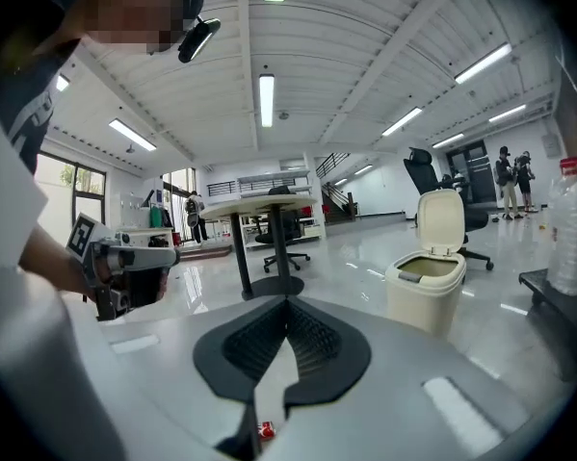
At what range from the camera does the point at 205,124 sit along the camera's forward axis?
7.944ft

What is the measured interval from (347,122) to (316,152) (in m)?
1.28

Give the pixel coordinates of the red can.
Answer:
[265,429]

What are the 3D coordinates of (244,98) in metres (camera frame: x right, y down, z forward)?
(-0.795, -2.340, 1.976)

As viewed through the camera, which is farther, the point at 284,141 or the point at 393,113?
the point at 284,141

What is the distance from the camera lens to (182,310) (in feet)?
3.30

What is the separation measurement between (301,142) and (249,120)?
1820mm

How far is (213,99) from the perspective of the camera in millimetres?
1820

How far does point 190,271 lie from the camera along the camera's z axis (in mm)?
2158

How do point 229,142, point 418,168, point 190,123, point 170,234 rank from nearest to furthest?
point 418,168 < point 170,234 < point 190,123 < point 229,142

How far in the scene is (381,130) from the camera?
3.27 m

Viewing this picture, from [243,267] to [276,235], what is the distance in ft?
1.54

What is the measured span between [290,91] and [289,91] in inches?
0.69

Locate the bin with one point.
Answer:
(426,283)

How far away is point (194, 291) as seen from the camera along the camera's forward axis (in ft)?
4.59

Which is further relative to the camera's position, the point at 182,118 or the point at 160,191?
the point at 160,191

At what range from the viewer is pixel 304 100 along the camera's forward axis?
2236mm

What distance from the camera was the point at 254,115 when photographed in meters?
2.31

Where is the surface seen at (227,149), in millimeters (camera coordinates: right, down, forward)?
(-1746, -2311, 3660)
